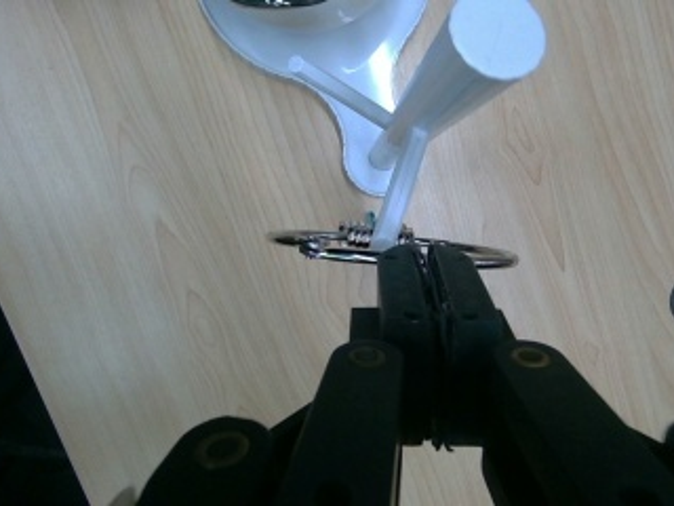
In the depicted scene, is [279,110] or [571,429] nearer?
[571,429]

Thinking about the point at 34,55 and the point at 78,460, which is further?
the point at 78,460

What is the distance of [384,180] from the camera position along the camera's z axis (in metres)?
0.330

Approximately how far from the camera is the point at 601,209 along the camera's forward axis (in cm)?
34.2

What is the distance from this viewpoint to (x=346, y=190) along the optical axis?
1.120 feet

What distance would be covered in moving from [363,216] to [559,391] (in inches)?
11.31

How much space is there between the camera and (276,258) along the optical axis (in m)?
0.347

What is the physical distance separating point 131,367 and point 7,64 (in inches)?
8.97

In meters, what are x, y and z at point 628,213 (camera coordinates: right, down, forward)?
(0.231, -0.031, 0.342)

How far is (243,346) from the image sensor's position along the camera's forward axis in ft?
1.162

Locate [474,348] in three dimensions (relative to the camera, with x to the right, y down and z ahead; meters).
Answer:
(0.024, 0.017, 0.077)

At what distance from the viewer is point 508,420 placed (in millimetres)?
62

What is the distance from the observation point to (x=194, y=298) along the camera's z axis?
1.149 feet

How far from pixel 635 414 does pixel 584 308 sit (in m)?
0.105

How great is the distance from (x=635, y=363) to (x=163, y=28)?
44.4 centimetres

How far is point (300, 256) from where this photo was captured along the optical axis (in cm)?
34.7

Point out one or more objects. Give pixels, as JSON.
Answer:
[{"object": "key ring", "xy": [483, 254]}]

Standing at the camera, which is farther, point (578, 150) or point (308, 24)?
point (578, 150)
